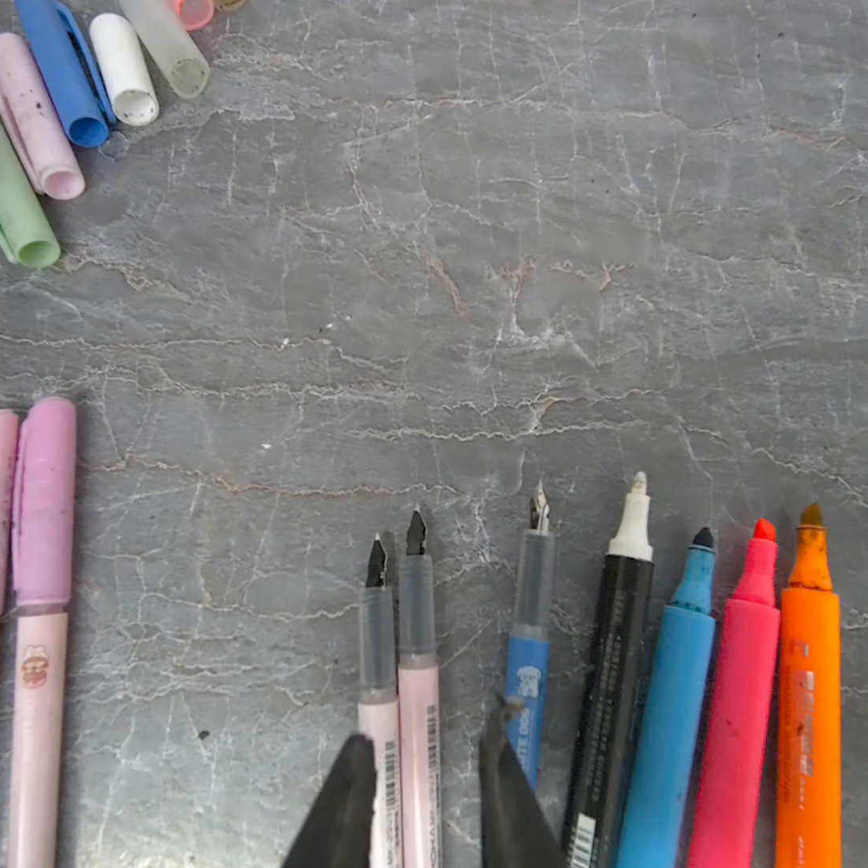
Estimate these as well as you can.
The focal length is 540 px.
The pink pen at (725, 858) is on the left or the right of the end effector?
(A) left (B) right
(B) right
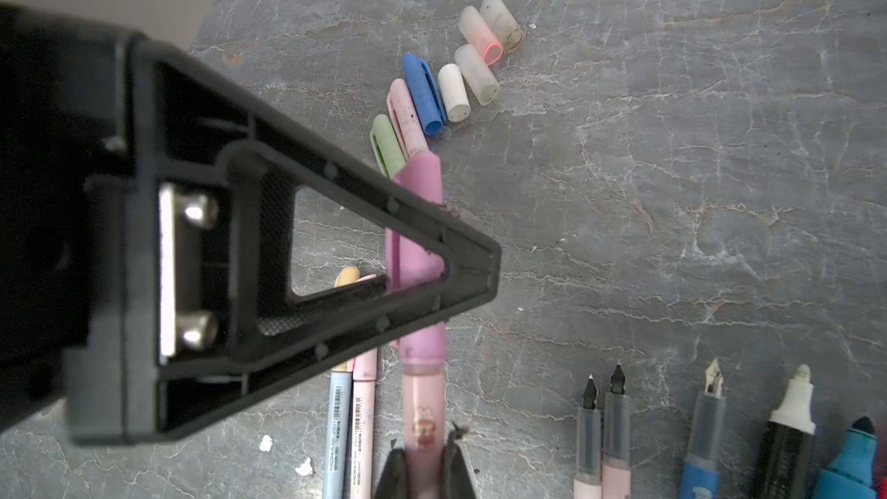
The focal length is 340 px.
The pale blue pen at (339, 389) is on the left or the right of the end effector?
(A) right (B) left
(B) left
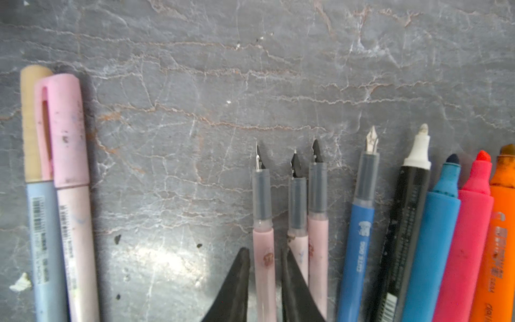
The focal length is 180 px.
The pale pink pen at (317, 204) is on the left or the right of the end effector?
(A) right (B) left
(A) right
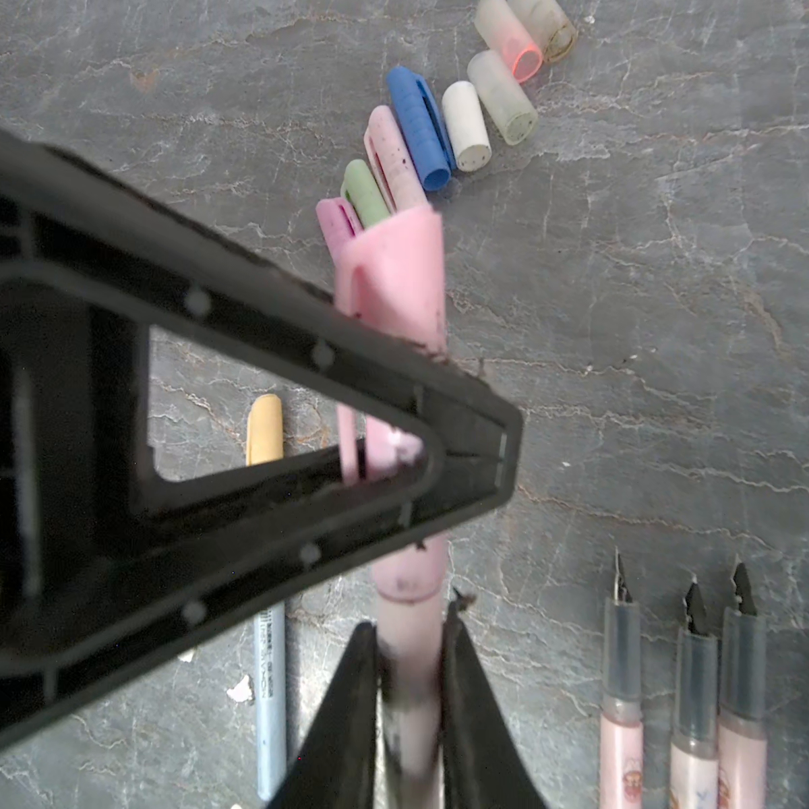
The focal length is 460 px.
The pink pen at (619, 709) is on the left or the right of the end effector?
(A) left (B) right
(B) right
